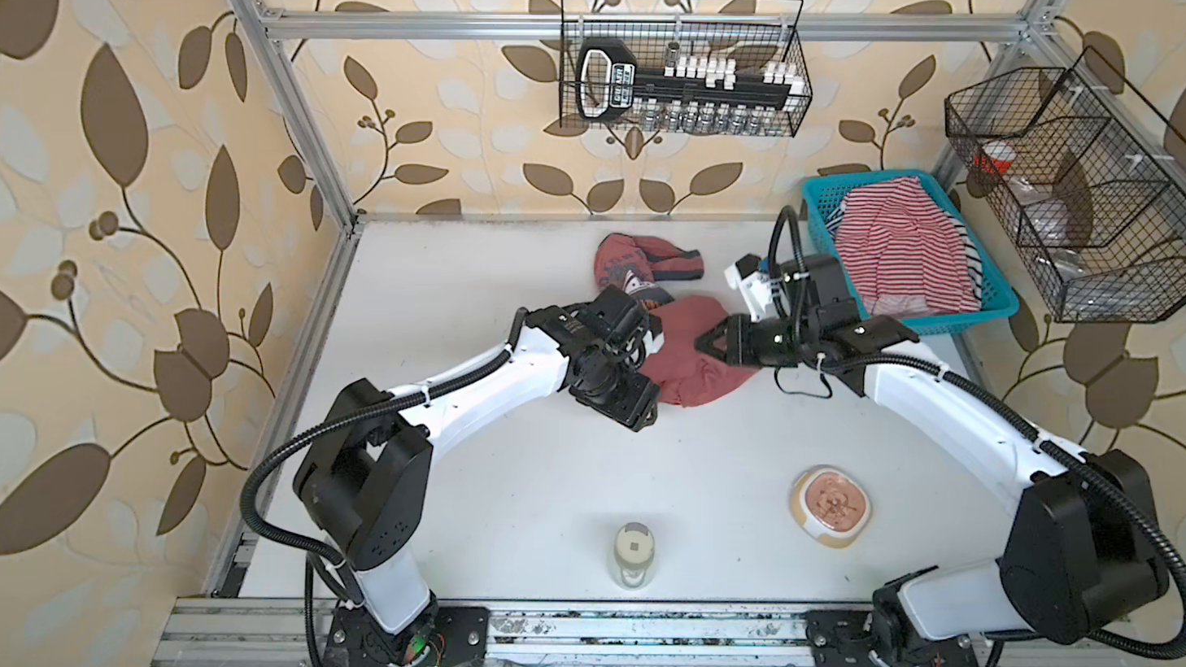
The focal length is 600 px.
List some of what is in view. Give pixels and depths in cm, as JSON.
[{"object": "beige round container pink lid", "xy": [831, 505], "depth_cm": 84.0}, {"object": "small clear jar", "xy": [633, 558], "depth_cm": 72.5}]
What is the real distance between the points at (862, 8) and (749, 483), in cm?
74.7
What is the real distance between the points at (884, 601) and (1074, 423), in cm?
44.8
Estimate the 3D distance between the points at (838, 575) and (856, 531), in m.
0.064
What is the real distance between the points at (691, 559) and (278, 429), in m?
0.694
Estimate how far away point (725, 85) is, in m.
0.839
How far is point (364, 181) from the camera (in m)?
1.201
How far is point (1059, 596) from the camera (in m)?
0.433
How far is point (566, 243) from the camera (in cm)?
122.0
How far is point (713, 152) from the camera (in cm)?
114.3
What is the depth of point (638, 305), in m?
0.708
